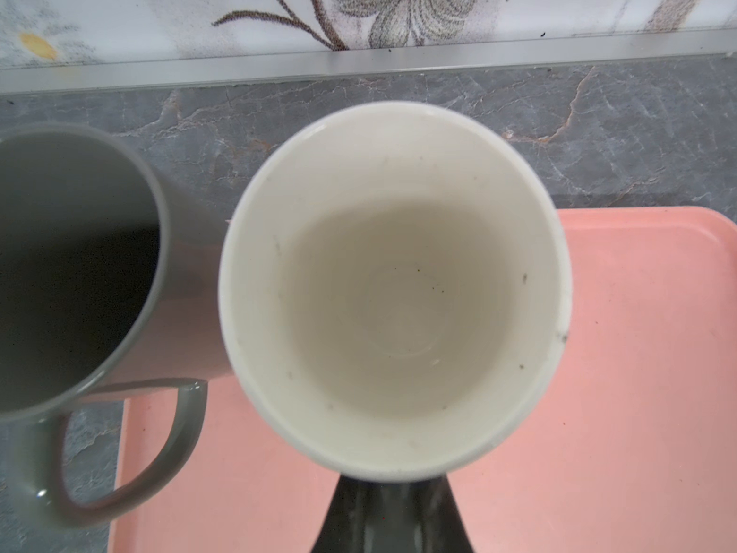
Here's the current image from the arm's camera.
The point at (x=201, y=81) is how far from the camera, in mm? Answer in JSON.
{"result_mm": 247}
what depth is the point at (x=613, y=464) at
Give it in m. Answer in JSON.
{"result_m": 0.173}
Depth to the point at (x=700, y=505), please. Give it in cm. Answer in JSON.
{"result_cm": 16.6}
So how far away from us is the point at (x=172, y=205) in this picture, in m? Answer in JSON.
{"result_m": 0.097}
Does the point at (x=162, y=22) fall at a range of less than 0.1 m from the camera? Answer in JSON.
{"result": false}
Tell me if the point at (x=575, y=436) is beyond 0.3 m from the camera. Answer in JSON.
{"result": false}
